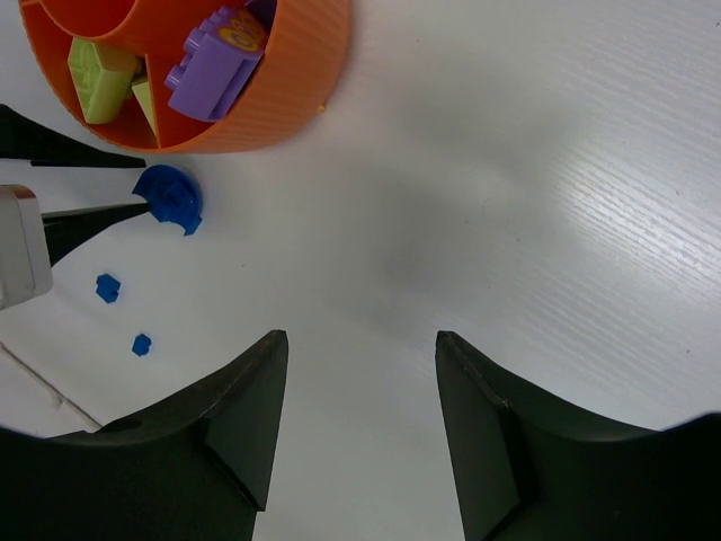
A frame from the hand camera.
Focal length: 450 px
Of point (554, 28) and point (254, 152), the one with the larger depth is point (254, 152).
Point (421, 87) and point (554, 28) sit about 0.072 m from each other.
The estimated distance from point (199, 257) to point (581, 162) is 0.261 m.
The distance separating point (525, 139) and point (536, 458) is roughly 0.209 m.
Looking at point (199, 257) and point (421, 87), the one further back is point (199, 257).
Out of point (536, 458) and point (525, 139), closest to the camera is point (536, 458).
